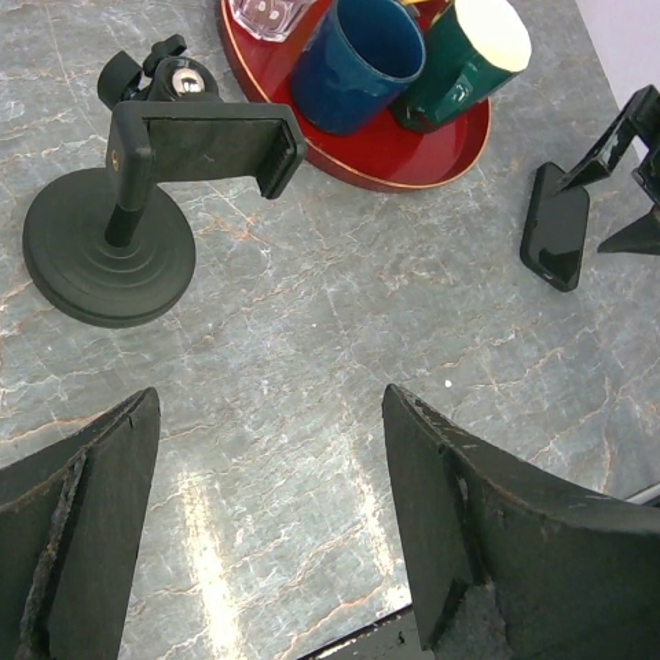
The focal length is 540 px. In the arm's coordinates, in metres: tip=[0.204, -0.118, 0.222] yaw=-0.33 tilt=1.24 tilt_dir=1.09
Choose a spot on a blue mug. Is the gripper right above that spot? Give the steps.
Blue mug: pixel (349, 69)
Spot straight below the gripper: (130, 465)
Gap right in the picture ~ 0.124 m
Gap up in the picture ~ 0.290 m
Picture right, in the arm's axes = (cos(yaw), sin(yaw)) = (cos(-0.33), sin(-0.33)) = (0.946, -0.324)
Picture up, in the arm's axes = (-sin(yaw), cos(yaw)) = (0.324, 0.946)
Move = gap right * picture right + gap up * picture up = 0.124 * (0.946, -0.324) + 0.290 * (0.324, 0.946) = (0.211, 0.234) m
Goal = tip + move = (0.204, -0.118) + (0.211, 0.234) = (0.415, 0.116) m
Distance to move = sqrt(0.211**2 + 0.234**2) = 0.315 m
Lined up (within 0.02 m)? 0.315 >= 0.02, so no
